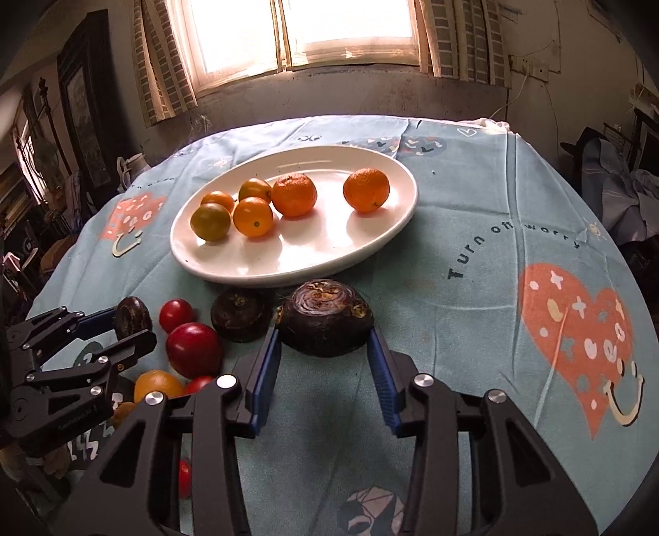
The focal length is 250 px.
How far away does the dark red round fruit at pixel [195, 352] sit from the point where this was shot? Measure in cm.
Depth: 13.4 centimeters.
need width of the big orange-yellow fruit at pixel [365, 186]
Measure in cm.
4.3 centimeters wide.
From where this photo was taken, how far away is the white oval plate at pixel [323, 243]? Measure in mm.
217 millimeters.
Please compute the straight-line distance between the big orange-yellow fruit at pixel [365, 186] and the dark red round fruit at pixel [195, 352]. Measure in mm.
Looks like 188 millimeters.
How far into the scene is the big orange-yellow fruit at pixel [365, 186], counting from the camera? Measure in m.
I'd estimate 0.217 meters.
